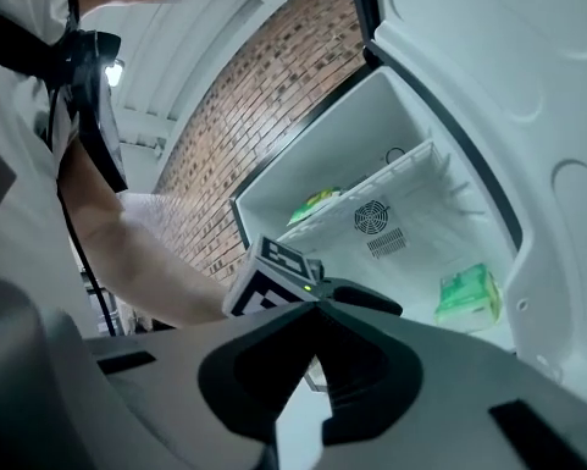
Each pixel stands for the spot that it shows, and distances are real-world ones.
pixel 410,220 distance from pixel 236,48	151.9 centimetres.
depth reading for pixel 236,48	88.0 centimetres.
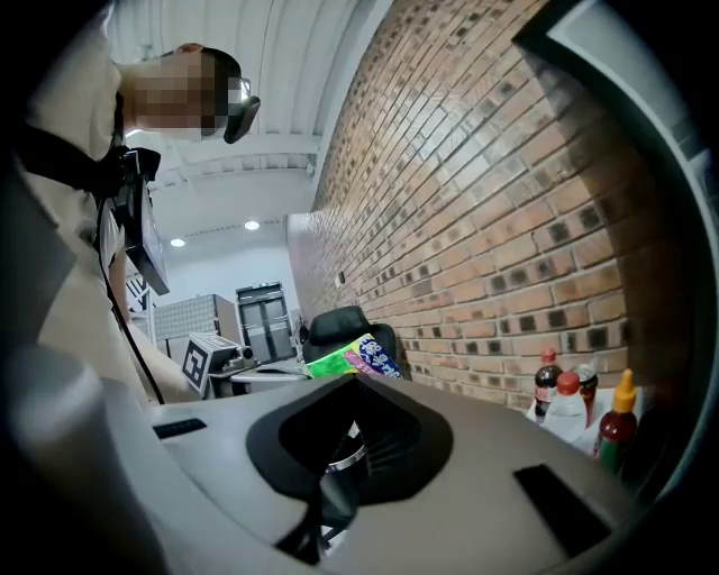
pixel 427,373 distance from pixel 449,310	33.8 centimetres.
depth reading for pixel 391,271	79.4 centimetres.
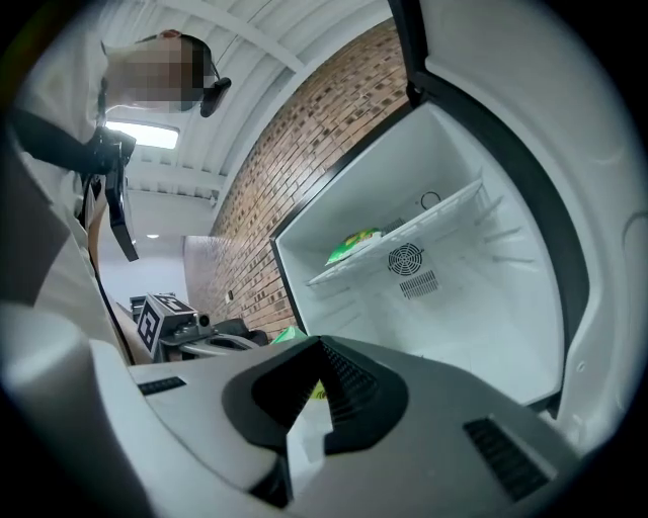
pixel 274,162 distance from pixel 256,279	84.0 centimetres.
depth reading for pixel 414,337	33.1 centimetres.
